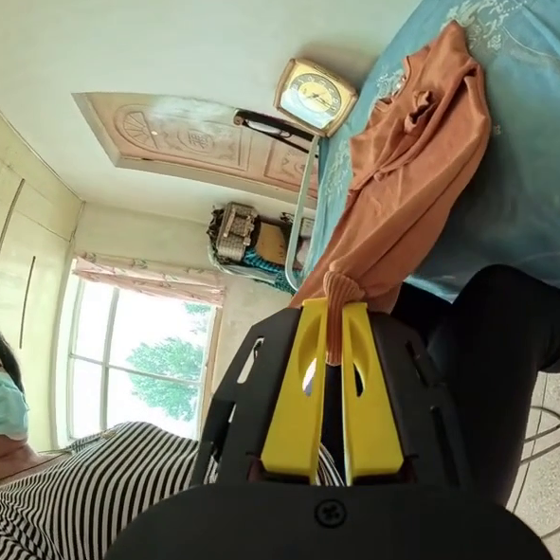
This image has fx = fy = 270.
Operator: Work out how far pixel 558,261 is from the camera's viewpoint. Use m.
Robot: 0.275
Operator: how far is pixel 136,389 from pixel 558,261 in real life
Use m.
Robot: 4.692
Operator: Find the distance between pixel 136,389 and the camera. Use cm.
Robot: 369.4
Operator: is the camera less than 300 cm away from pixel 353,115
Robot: Yes
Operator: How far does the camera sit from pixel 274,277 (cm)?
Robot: 338.4
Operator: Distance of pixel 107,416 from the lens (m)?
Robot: 3.563
